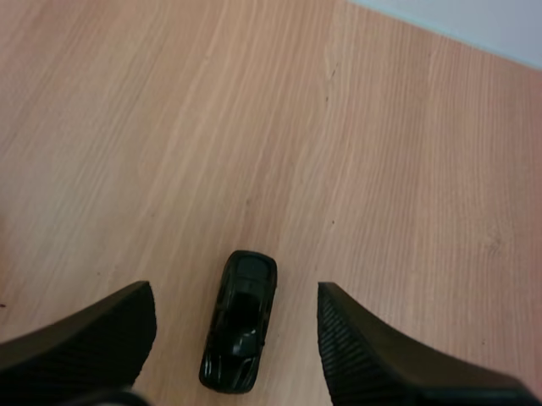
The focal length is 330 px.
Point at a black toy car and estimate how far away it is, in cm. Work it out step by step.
Location: (240, 326)
Edge pixels: (213, 316), (267, 329)
Span in pixels = √((267 − 213)² + (329 − 316)²) = 56 px
Actual span ≈ 2.7 cm
Depth = focal length × actual span / span in pixels = 330 × 2.7 / 56 = 15.9 cm
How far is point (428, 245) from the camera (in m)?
0.208
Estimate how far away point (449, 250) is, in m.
0.210
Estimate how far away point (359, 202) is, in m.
0.208
